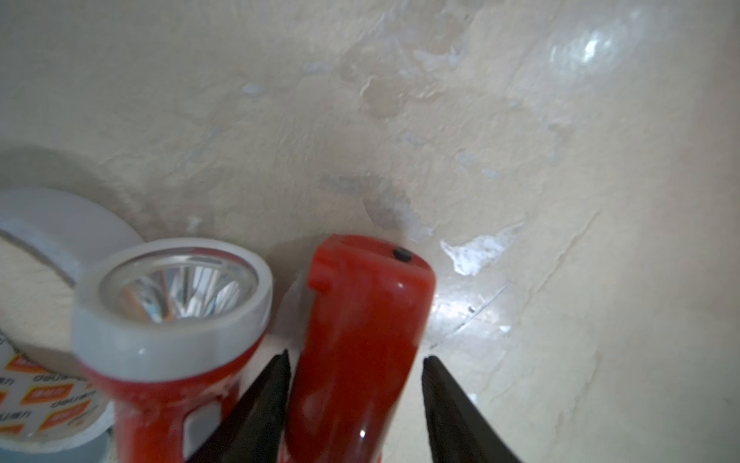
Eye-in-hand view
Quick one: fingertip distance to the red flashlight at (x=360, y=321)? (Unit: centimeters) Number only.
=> 4.1
